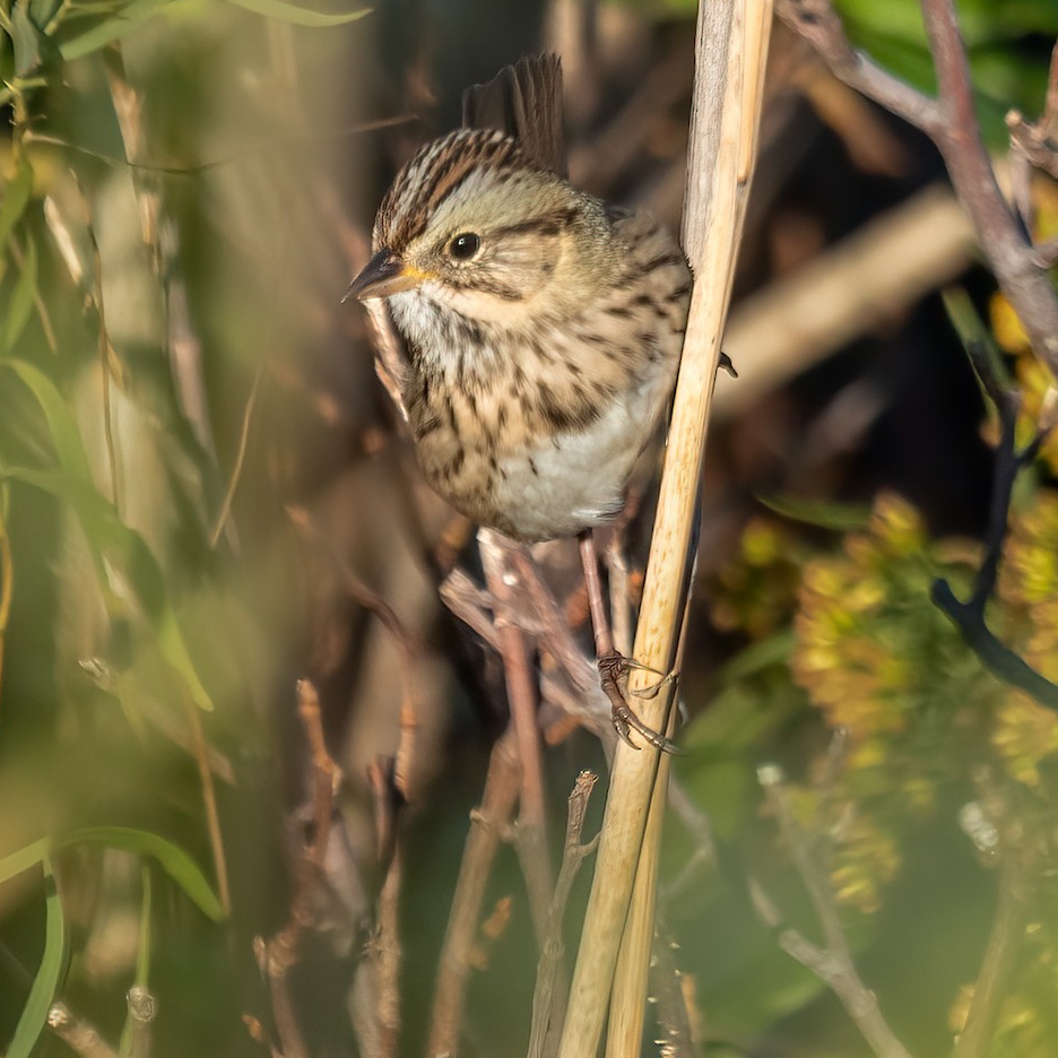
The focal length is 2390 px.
Measured from the camera, the dark branch at (991, 561) is 0.383 m away.
The range from the camera to the thin brown twig at (521, 714) is 0.371 m.
To fit around the thin brown twig at (521, 714), the fingers should spread 0.004 m.
